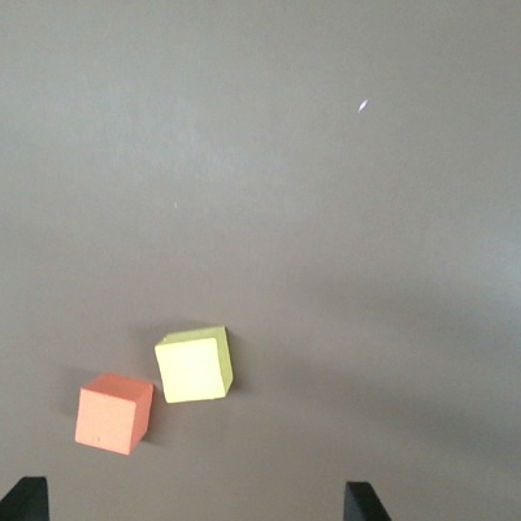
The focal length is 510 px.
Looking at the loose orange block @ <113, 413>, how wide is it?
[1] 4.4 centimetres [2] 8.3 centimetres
2
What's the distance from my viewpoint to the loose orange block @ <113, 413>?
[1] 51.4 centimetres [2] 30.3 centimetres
1
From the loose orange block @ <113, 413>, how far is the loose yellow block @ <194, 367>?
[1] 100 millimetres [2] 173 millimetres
1
